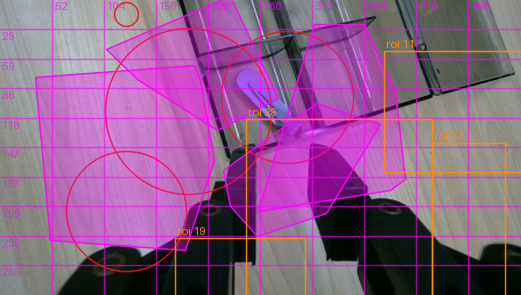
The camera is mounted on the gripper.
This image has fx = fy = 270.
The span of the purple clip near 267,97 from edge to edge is 1.5 centimetres.
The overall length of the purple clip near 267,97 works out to 5.5 centimetres.
